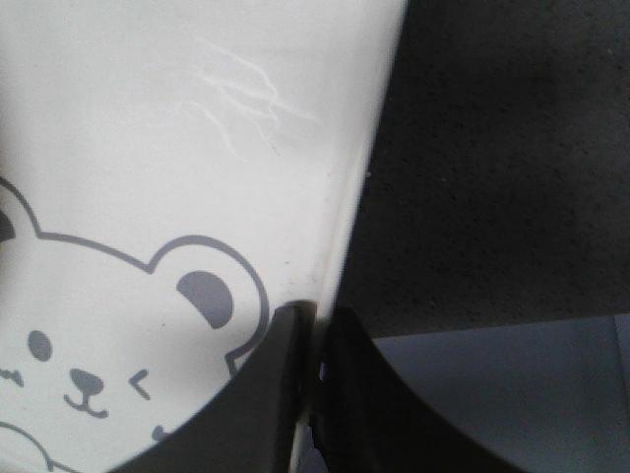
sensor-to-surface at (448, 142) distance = 25.1 cm.
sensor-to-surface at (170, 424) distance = 14.6 cm.
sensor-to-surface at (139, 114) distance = 13.0 cm.
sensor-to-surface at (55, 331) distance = 14.8 cm.
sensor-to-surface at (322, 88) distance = 11.5 cm.
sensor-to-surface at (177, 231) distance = 13.3 cm.
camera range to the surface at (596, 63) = 23.3 cm.
